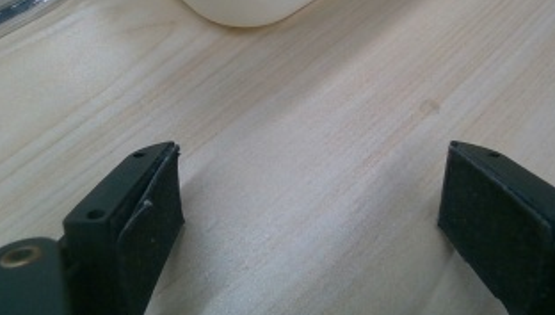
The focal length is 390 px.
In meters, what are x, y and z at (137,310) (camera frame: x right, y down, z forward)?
(-0.025, 0.027, 0.070)

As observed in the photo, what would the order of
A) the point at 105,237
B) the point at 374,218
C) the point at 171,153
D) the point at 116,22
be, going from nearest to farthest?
the point at 105,237 → the point at 171,153 → the point at 374,218 → the point at 116,22

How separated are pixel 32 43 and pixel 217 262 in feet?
0.346

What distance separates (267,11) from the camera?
0.435 feet

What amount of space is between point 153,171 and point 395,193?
0.224 feet

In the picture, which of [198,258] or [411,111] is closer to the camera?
[198,258]

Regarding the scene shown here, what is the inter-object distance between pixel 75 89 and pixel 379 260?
11.0cm

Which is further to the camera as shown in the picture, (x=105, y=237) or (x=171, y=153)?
(x=171, y=153)

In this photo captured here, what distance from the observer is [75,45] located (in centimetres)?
13.7

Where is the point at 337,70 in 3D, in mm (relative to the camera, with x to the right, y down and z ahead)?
(20, -30, 132)

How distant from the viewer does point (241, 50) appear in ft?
0.445

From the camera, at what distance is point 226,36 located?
5.47 inches

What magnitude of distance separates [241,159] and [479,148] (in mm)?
64

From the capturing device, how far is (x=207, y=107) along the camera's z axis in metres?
0.125

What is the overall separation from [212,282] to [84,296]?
1.62 inches

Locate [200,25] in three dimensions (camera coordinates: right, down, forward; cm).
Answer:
(-2.9, -4.9, 14.1)

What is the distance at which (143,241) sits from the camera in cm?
7.2

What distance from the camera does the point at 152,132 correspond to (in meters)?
0.121

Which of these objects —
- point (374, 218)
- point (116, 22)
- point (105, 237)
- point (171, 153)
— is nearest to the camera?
point (105, 237)

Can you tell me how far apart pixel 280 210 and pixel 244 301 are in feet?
0.084

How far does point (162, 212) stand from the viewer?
81 millimetres

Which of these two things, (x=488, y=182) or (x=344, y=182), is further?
(x=344, y=182)

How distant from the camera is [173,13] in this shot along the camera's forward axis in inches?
5.66
